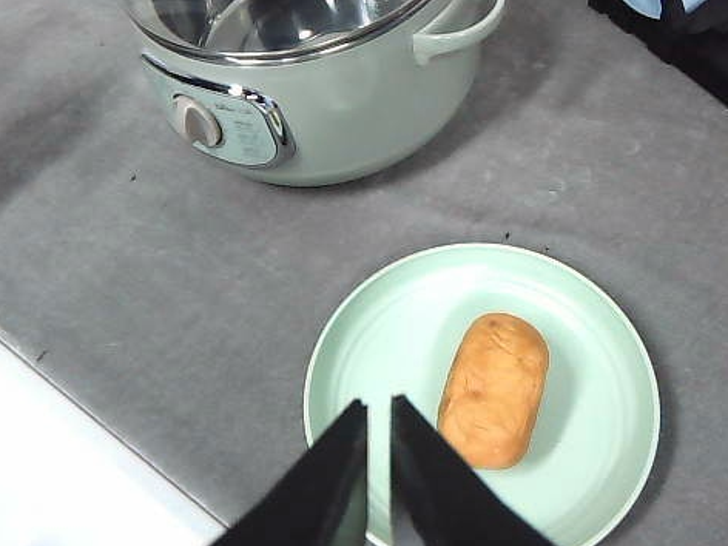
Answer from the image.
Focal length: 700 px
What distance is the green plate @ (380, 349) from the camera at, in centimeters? approx. 44 cm
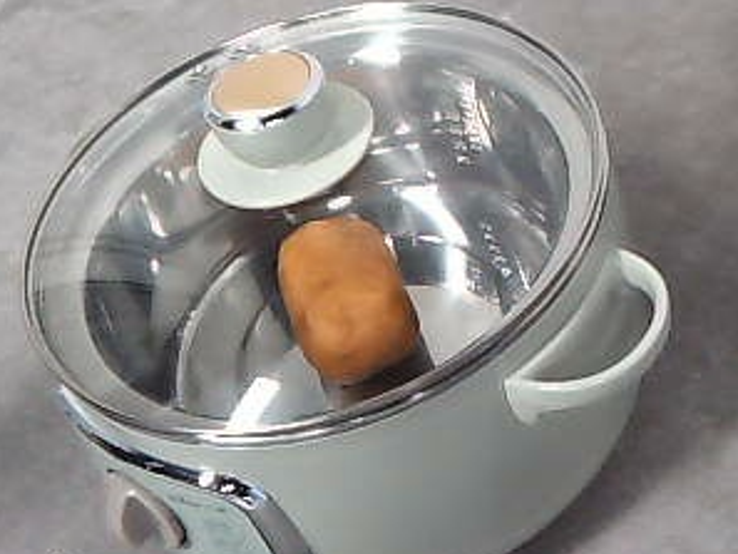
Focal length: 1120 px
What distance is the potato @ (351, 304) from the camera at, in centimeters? approx. 47 cm
